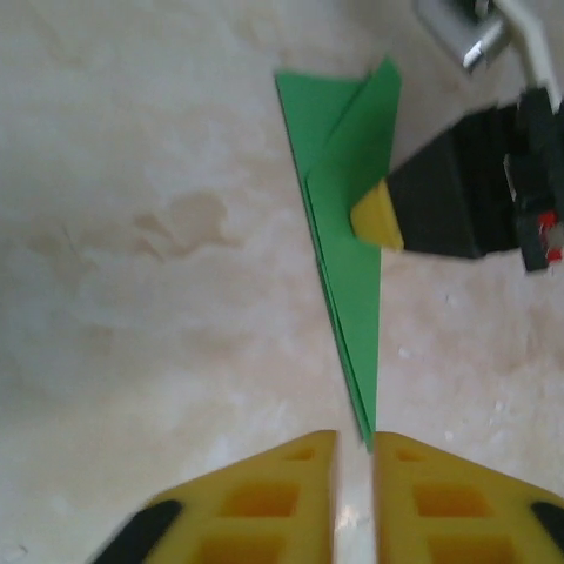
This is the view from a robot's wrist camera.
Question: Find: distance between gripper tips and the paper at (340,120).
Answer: Approximately 204mm

